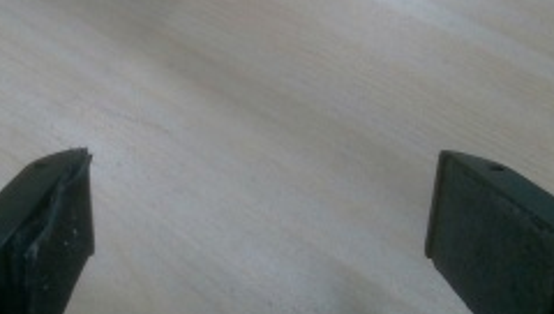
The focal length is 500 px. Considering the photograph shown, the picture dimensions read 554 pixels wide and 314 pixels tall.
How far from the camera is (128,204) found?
0.133 metres

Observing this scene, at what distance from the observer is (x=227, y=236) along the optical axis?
0.133m

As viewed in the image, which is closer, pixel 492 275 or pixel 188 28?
pixel 492 275

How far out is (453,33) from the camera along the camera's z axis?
0.582 feet

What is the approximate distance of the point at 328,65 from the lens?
0.165m

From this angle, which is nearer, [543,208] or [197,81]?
[543,208]

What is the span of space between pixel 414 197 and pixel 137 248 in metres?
0.077

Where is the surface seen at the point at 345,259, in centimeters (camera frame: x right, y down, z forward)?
(1.7, 2.7, 13.4)

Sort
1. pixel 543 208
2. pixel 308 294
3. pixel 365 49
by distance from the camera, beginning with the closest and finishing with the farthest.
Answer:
pixel 543 208
pixel 308 294
pixel 365 49

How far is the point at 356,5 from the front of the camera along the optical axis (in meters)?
0.178

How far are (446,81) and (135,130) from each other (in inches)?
3.91

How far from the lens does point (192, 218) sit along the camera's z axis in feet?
0.440

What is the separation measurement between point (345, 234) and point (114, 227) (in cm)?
6.2

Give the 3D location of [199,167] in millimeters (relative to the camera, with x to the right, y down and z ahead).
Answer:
(-22, 3, 142)

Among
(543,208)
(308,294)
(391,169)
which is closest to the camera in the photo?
(543,208)

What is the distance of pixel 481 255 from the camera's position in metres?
0.086

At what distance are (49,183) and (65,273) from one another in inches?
0.57

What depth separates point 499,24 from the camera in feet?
0.598

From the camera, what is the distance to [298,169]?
14.6cm

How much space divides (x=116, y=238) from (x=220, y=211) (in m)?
0.029

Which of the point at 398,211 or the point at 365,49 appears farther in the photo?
the point at 365,49

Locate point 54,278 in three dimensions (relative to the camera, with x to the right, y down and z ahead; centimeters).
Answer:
(-3.2, 1.8, 6.9)

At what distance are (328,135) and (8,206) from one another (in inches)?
4.03
